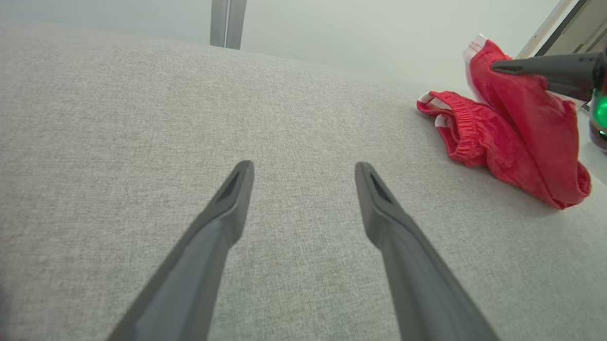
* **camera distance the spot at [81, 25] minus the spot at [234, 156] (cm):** 30.4
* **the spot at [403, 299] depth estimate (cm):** 6.5
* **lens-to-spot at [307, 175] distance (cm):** 19.6
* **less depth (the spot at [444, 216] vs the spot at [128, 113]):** spot at [128, 113]
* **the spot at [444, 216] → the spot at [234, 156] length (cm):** 17.7
